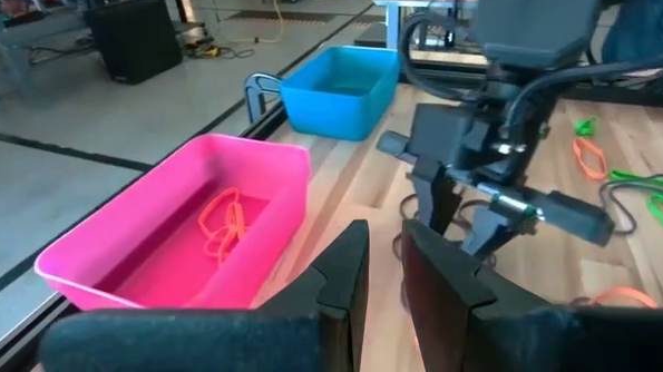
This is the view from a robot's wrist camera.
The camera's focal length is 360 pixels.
the move, not forward, that aims the claw at the pink basket seen at (128,262)?
a: right: 20 cm, then down: 12 cm b: left: 20 cm, then down: 12 cm c: right: 20 cm, then up: 12 cm d: left: 20 cm, then up: 12 cm
Answer:
b
Is the teal basket seen at (359,98) less than 60 cm away from the gripper tips or not?
a: Yes b: No
Answer:
a
What's the along-axis gap between the gripper tips and the pink basket seen at (128,262)?
a: 6 cm b: 10 cm c: 16 cm d: 3 cm
Answer:
c
